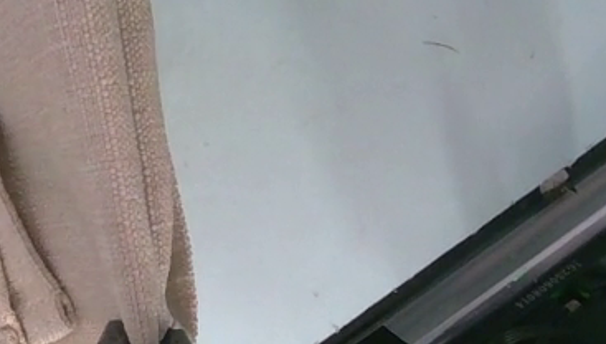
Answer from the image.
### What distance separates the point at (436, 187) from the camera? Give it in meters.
0.275 m or so.

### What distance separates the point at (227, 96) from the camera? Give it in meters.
0.218 m or so.

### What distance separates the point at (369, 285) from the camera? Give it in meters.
0.274 m or so.

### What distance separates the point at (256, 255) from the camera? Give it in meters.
0.243 m or so.

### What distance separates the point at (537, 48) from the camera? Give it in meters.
0.277 m or so.

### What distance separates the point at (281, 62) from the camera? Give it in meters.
0.224 m or so.

